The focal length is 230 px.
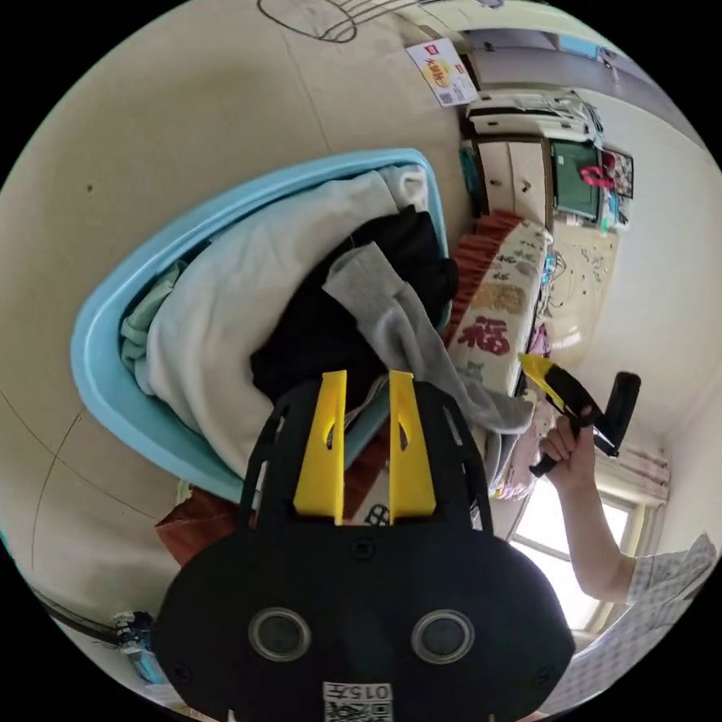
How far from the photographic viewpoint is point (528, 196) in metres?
0.669

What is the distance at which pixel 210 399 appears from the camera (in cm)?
16.8

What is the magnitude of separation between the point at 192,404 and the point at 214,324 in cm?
6.8

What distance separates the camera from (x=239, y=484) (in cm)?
17.5

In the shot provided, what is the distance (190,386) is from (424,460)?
18.0 centimetres

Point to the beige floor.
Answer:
(177, 116)

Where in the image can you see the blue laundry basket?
[104,370]

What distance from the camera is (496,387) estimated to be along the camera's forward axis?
1.154ft

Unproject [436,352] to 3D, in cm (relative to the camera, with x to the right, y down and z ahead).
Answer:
(8.8, -1.1, 25.8)

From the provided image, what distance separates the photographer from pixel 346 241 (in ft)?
0.704

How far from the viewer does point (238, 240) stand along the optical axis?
15.8 centimetres

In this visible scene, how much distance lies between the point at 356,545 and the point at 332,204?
0.255 m

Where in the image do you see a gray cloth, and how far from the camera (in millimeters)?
(398, 328), 218 millimeters

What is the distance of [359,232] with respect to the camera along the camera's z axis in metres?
0.219

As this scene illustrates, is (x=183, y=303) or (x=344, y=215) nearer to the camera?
(x=183, y=303)

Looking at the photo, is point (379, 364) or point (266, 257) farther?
point (379, 364)

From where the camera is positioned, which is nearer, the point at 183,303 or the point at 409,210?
the point at 183,303

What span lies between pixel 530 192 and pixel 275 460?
1213mm

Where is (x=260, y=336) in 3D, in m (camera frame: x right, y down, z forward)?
(-0.089, -0.022, 0.190)

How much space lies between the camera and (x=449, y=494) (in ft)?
0.198
